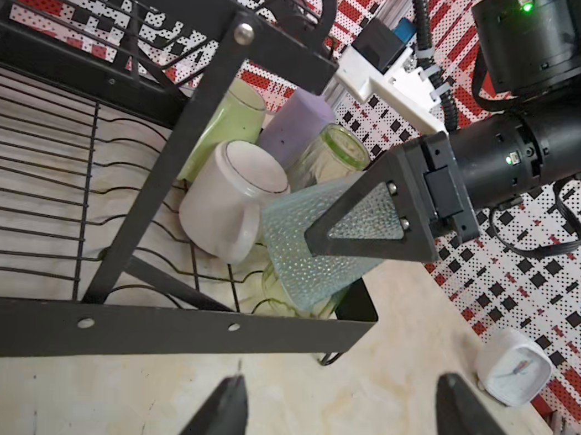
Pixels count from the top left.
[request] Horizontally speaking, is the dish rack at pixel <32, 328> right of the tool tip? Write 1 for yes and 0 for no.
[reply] 0
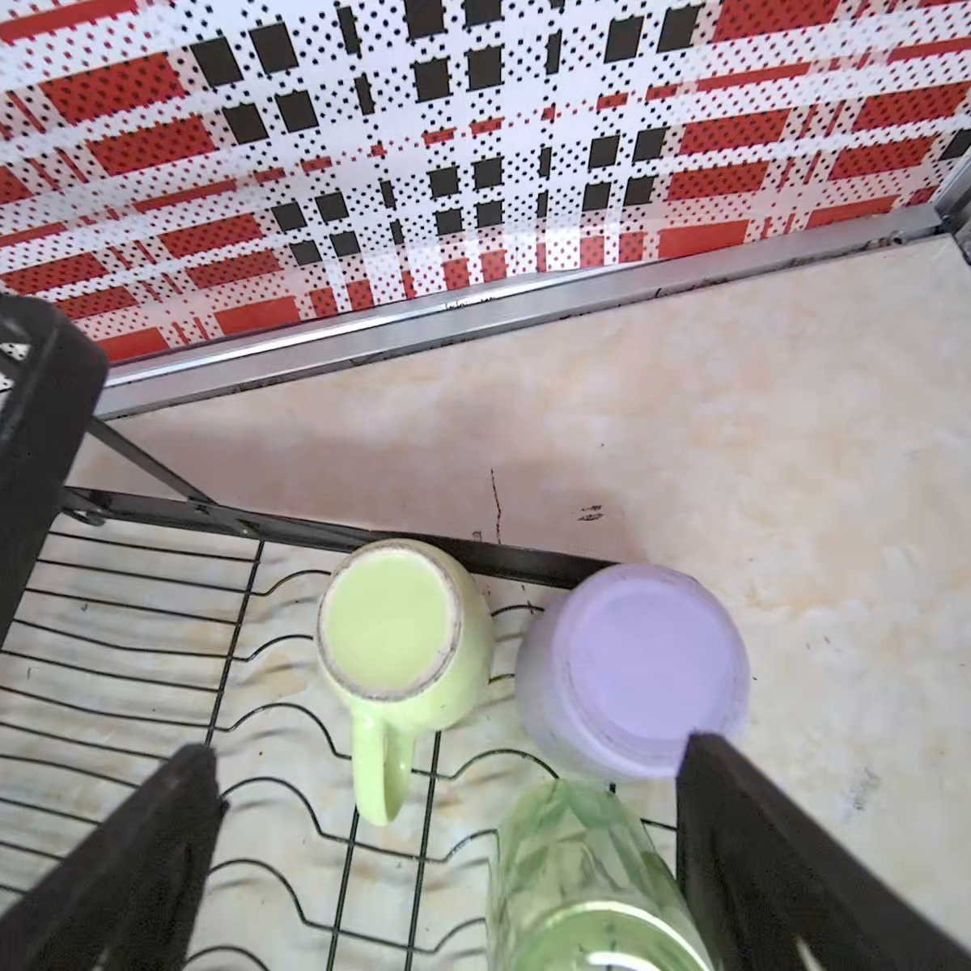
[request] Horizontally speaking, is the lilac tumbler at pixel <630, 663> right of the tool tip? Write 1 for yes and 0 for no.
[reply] 1
